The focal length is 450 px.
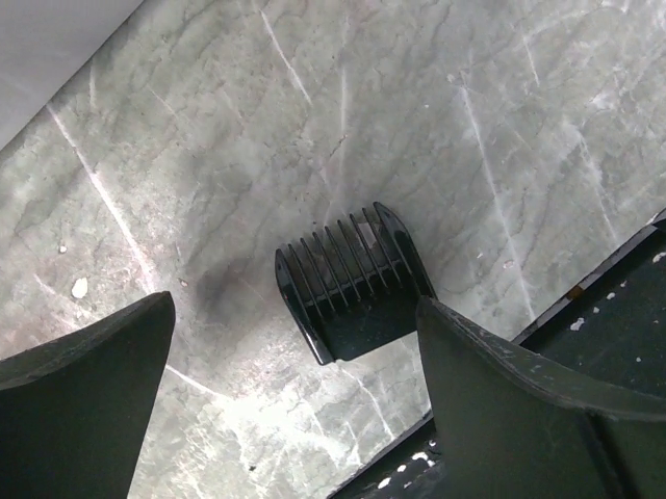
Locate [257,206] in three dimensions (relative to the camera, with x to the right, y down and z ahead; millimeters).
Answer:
(-27, -15, 157)

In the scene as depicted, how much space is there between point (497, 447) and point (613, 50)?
139 millimetres

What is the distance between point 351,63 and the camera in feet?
0.483

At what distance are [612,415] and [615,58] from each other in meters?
0.144

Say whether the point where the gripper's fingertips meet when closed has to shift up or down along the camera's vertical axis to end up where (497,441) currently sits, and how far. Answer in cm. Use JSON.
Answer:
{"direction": "down", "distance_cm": 1.8}

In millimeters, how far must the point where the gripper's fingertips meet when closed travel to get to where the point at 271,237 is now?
27

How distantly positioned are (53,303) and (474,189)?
159 millimetres

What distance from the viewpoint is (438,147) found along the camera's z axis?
0.515ft

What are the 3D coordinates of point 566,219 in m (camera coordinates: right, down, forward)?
(0.086, -0.011, 0.168)

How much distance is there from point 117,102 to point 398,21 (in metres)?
0.095

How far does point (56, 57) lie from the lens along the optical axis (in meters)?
0.138

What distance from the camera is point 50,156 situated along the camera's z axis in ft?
0.480

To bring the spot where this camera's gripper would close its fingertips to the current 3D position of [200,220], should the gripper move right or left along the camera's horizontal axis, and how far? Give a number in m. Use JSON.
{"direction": "left", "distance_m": 0.034}

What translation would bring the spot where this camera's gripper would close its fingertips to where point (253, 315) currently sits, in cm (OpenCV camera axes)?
(-1.7, 0.6, 1.9)

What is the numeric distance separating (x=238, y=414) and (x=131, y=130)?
4.52 inches

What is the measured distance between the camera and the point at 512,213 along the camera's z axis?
16.6 cm

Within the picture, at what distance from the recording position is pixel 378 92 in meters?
0.150

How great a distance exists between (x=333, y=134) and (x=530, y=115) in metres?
0.068

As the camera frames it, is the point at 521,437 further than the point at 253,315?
No

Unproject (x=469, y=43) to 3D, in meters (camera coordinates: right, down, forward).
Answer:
(0.045, -0.068, 0.149)

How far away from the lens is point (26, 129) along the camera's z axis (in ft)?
0.470

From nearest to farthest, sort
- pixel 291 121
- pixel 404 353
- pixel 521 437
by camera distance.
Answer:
pixel 521 437, pixel 291 121, pixel 404 353

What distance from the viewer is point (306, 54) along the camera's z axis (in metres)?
0.145

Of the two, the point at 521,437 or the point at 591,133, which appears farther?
the point at 591,133

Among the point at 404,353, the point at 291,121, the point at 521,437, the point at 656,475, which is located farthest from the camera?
the point at 404,353

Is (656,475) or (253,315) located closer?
(656,475)

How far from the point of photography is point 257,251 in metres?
0.161
